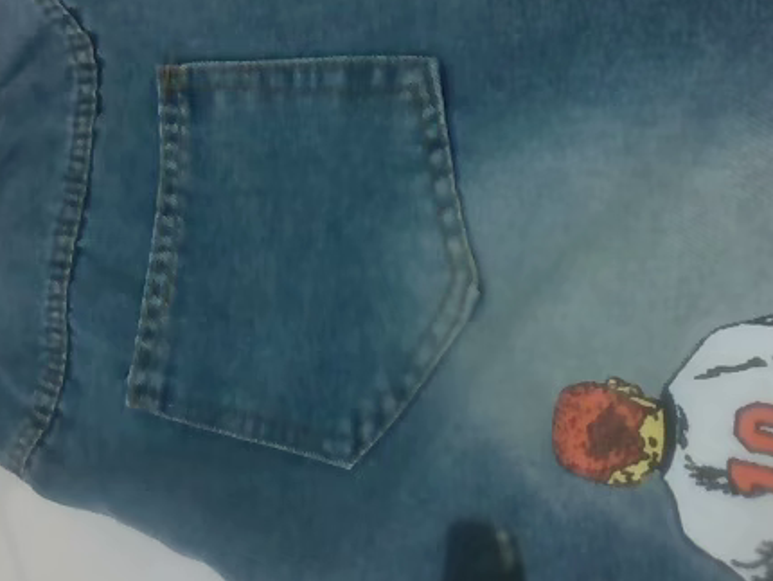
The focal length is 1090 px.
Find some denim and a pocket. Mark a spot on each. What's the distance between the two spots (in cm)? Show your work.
Denim: at (310, 171), depth ≈ 34.6 cm
Pocket: at (313, 285), depth ≈ 34.1 cm
Offset in the image plane ≈ 3.6 cm
Depth offset = 34.6 - 34.1 = 0.5 cm
Straight-line distance = √(offset in the image plane² + depth offset²) = √(3.6² + 0.5²) = 3.6 cm
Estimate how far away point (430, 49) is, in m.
0.318
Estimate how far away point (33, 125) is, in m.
0.426
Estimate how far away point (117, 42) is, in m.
0.399
